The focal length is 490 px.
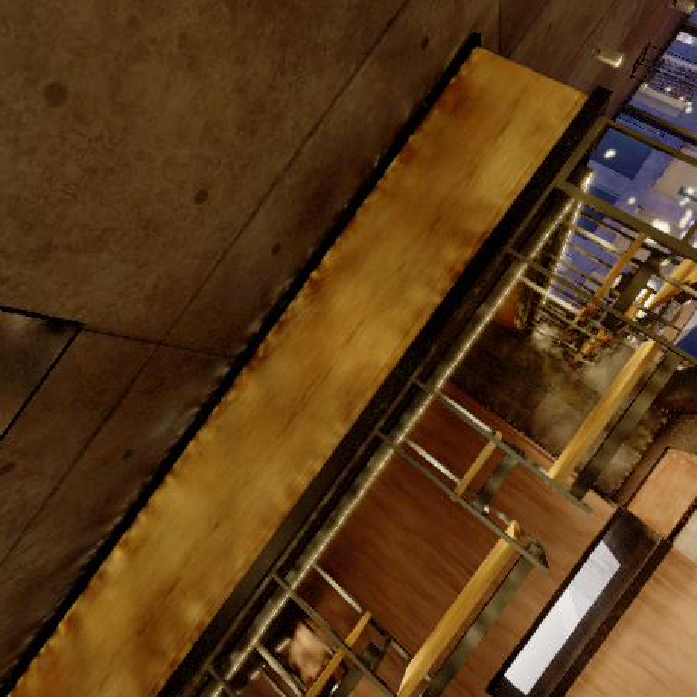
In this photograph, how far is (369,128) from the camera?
2837 millimetres

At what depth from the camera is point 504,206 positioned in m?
2.94

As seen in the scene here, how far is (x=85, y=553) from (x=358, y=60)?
342 centimetres

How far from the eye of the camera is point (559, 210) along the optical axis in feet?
10.2

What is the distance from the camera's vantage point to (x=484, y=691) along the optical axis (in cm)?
509

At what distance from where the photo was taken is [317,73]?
2224 mm

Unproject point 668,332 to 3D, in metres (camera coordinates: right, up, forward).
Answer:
(12.15, 0.65, 17.98)

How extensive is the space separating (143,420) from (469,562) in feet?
12.7

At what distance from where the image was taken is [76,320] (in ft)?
6.76

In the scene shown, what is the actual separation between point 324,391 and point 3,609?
219 cm

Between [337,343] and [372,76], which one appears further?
[337,343]

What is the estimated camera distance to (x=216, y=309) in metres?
2.78

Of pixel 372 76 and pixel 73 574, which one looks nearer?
pixel 372 76

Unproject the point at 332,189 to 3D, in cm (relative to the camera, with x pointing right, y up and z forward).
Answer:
(-9, 99, 294)

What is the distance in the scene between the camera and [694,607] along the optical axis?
15.1 ft

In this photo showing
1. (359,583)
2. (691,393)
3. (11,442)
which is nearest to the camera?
(11,442)

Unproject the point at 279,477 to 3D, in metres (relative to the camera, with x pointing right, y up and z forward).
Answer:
(-0.43, -0.80, 3.19)

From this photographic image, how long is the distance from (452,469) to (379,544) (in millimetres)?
1164

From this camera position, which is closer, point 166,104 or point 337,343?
point 166,104

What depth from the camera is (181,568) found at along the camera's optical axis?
332cm

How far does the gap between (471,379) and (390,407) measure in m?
6.63

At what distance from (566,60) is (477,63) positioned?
2607mm

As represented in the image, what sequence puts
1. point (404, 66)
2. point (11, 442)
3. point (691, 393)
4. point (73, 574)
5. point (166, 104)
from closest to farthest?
point (166, 104)
point (11, 442)
point (404, 66)
point (73, 574)
point (691, 393)
